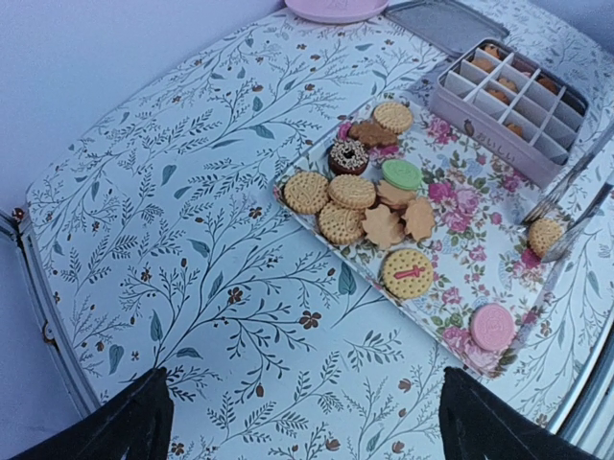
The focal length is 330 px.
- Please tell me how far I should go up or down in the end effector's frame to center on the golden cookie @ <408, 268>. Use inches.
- Down by 2.9 in.
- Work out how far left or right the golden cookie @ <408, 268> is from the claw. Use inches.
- Right by 3.7 in.
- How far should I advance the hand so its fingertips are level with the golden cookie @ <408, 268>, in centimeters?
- 18.2 cm.
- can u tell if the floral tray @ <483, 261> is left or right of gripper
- Right.
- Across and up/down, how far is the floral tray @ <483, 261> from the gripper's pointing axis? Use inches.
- Right by 6.9 in, down by 2.7 in.
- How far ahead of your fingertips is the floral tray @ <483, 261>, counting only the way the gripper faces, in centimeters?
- 18.5 cm.
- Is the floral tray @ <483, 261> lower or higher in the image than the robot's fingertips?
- Higher.
